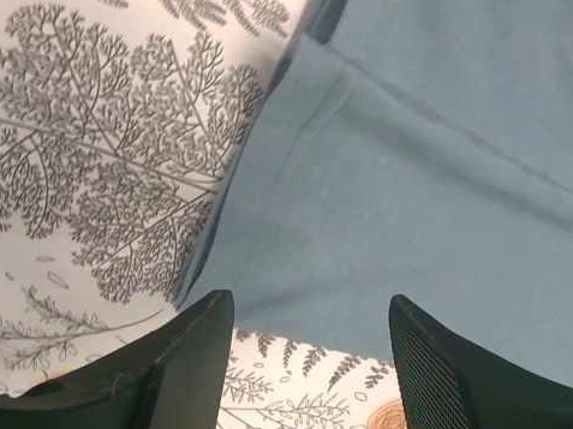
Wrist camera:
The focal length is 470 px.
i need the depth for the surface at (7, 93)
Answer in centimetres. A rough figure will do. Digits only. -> 16
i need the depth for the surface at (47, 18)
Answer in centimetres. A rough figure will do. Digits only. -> 16
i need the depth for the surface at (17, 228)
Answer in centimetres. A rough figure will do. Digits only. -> 17
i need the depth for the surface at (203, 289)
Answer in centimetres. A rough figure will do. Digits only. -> 20
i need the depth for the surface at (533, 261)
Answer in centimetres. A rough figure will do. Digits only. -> 24
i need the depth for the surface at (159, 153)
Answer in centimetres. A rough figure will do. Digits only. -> 18
